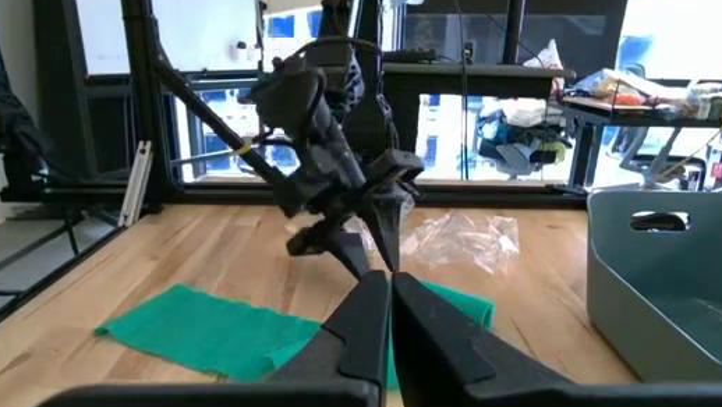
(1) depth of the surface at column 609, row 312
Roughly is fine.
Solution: 39cm
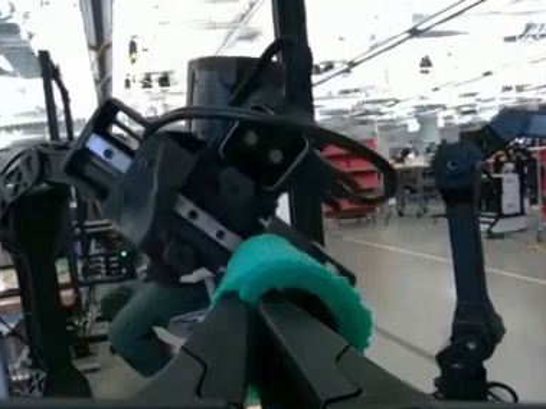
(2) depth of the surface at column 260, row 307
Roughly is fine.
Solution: 9cm
